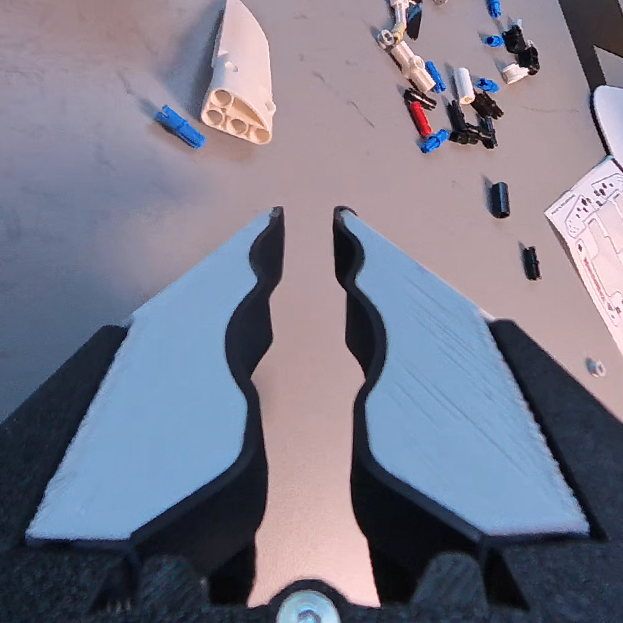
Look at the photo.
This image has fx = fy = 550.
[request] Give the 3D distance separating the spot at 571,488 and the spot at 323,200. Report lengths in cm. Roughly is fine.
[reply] My estimate is 14 cm.
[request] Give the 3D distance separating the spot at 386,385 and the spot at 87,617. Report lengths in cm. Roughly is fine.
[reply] My estimate is 5 cm.
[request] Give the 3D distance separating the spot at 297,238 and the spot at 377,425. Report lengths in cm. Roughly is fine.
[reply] My estimate is 12 cm.
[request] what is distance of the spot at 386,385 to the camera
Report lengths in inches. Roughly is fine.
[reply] Estimated at 3 in.
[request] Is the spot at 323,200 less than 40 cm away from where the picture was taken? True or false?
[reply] True.
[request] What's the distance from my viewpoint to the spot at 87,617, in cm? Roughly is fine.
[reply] It's about 6 cm away.
